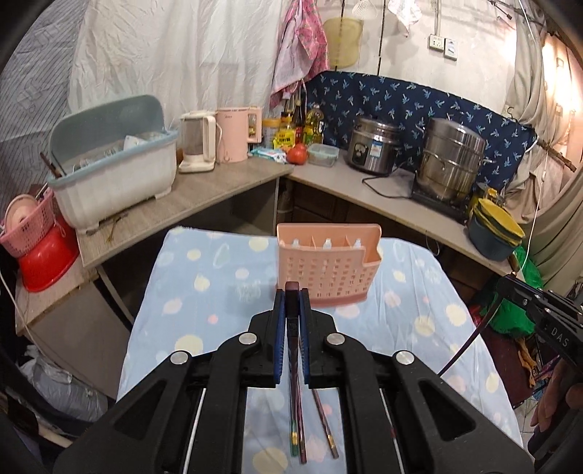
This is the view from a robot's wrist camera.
* **measured distance the surface at [137, 395] to the surface at [209, 247]:** 48.7 cm.
* **nearer item, the surface at [209, 247] vs the surface at [396, 375]:** The surface at [396, 375].
* **range to the surface at [289, 277]:** 36.9 cm.
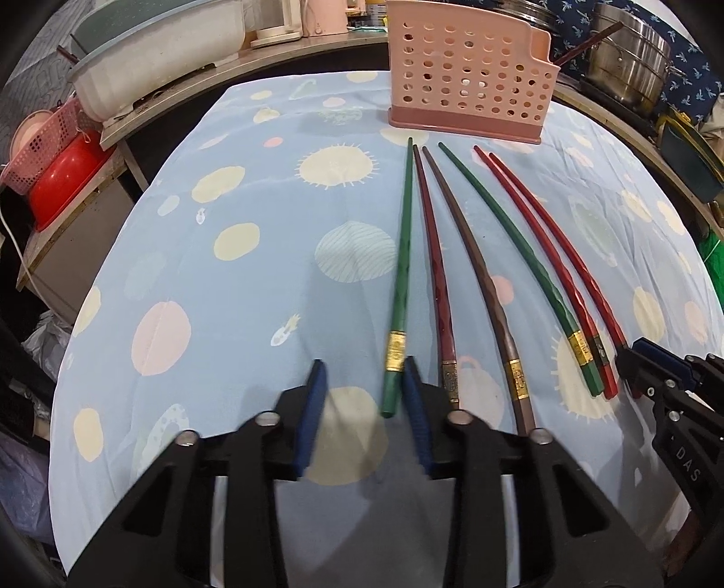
* **measured distance the surface at [243, 92] to the surface at [336, 355]:** 44.8 cm.
* **nearer item, the surface at [243, 92] vs the surface at [376, 61]:** The surface at [243, 92].
* **range to the surface at [419, 528]:** 8.3 cm.
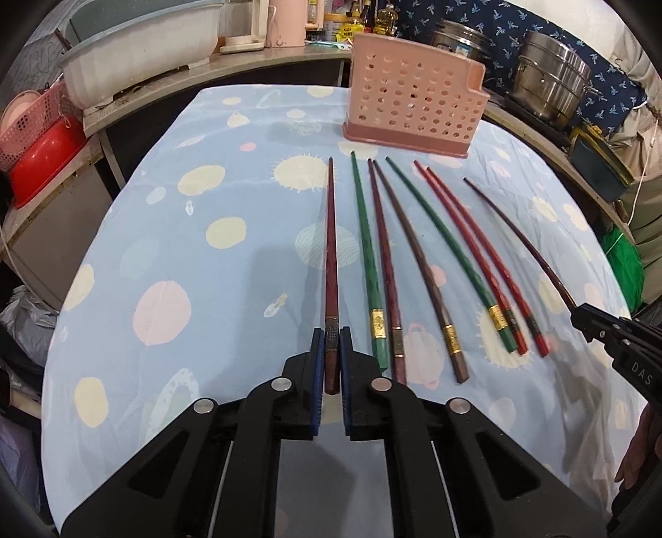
* **measured distance the surface at [426, 311] to the surface at [325, 260]:** 8.1 cm.
* **nearer item, the surface at [376, 278] vs the surface at [464, 173]:** The surface at [376, 278].
* **range to the surface at [411, 237]:** 20.2 cm.
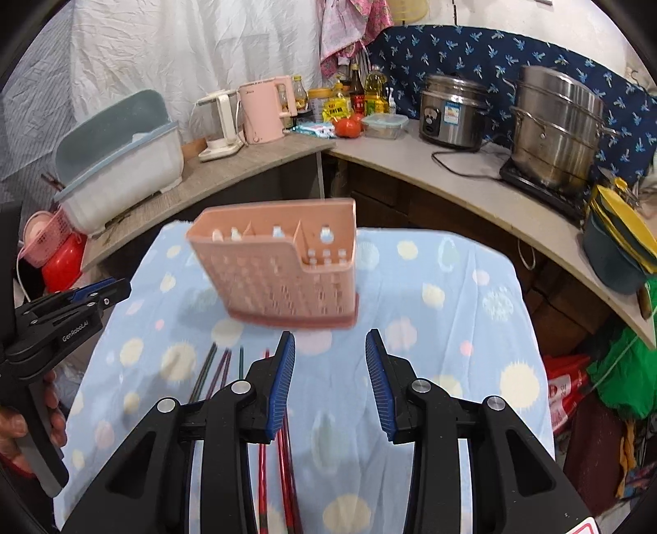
* **measured distance the surface at [412, 249] to the surface at [329, 61]:** 107.7 cm.
* **nearer item, the surface at [462, 84] vs the surface at [329, 61]:** The surface at [462, 84].
* **range to the surface at [528, 139]:** 42.6 cm.
